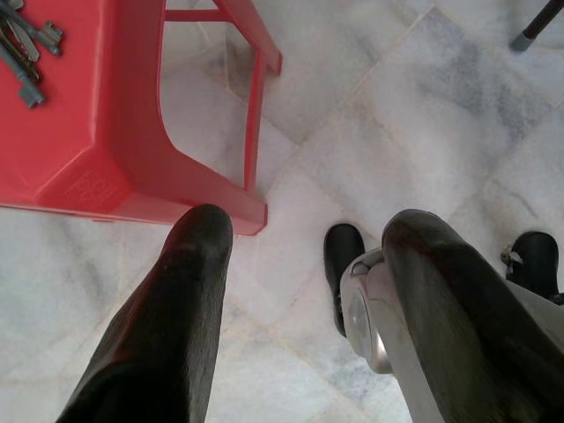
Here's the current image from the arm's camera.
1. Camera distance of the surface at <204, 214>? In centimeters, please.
9.6 cm
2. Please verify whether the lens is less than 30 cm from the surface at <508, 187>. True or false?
false
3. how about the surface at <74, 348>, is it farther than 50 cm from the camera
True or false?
true
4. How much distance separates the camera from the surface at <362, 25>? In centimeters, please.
62.8 cm
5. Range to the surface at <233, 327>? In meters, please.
0.652 m
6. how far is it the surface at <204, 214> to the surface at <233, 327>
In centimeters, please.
59.8 cm
